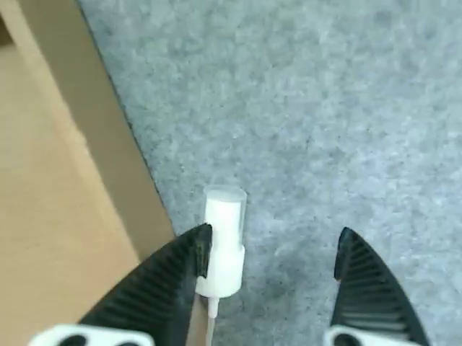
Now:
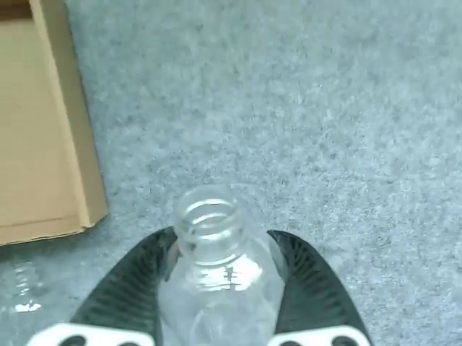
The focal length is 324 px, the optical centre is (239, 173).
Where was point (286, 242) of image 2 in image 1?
on the gripper
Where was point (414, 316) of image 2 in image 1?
out of view
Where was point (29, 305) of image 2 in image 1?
out of view
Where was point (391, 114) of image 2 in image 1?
out of view
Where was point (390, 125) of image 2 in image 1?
out of view
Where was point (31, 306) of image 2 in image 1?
out of view
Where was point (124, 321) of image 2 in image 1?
on the gripper
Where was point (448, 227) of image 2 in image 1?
out of view
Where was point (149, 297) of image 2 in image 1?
on the gripper
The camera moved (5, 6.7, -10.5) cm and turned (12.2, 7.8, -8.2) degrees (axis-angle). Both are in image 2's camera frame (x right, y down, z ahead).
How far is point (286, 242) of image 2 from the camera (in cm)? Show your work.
Same point in image 1: it moves with the camera, so can't triangulate
Depth ~ 11.2 cm
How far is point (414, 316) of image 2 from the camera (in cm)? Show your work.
Same point in image 1: out of view, so can't triangulate
Depth ~ 26.6 cm
